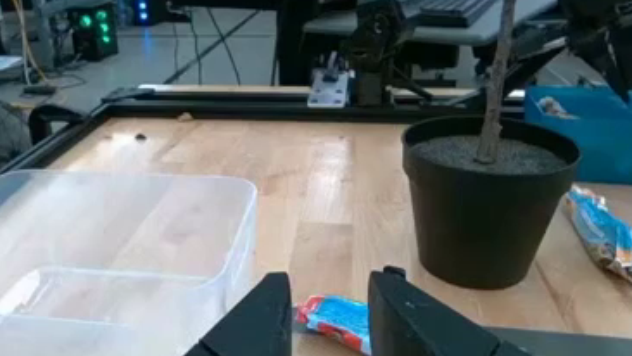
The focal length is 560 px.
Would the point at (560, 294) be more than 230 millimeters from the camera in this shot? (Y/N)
Y.

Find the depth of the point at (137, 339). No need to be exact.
Approx. 300 millimeters.

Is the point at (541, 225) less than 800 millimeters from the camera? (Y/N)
Y.

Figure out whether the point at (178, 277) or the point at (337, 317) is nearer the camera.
The point at (337, 317).

